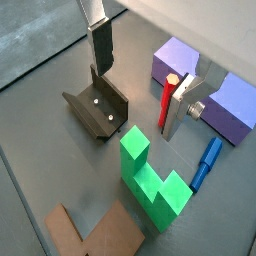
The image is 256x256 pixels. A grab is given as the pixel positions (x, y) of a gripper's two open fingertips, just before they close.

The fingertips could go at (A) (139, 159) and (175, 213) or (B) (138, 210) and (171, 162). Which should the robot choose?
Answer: B

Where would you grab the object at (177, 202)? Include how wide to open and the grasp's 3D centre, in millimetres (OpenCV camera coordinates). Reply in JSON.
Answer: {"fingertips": [[120, 178], [179, 175]], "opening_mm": 85, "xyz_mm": [36, 53, 223]}

